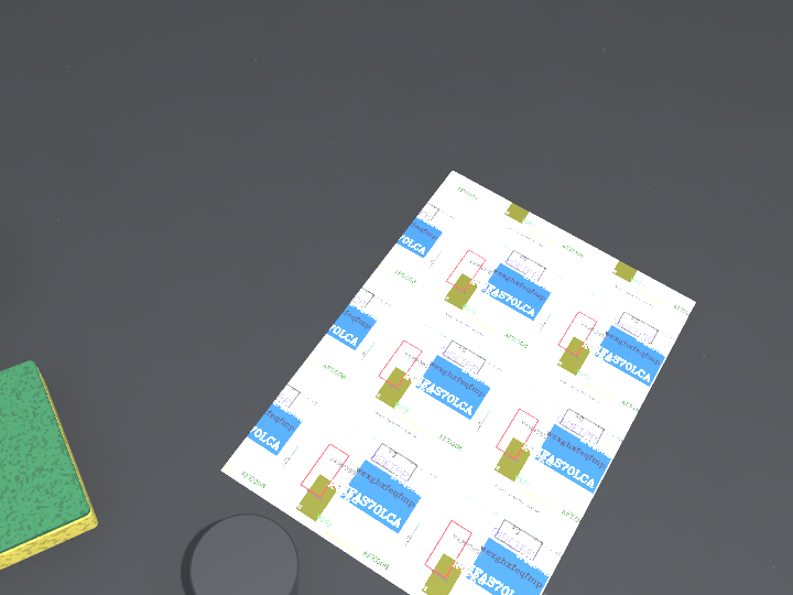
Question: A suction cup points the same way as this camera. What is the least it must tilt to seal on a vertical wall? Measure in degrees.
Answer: 59

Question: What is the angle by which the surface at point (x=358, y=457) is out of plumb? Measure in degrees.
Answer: 90

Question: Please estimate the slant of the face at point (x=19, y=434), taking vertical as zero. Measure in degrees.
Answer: 90

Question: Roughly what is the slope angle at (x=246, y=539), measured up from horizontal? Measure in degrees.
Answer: 0

